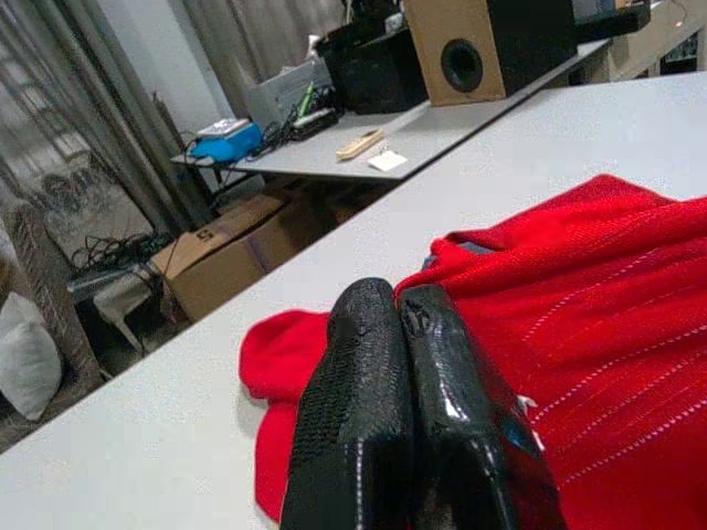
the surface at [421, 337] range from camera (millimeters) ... 71
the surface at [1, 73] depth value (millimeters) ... 1639
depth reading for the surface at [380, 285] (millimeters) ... 90
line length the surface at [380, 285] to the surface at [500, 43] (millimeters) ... 937
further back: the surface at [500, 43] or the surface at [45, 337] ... surface at [45, 337]
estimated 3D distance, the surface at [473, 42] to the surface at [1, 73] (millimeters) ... 1729
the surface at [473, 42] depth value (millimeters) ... 901
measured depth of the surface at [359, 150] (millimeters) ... 964
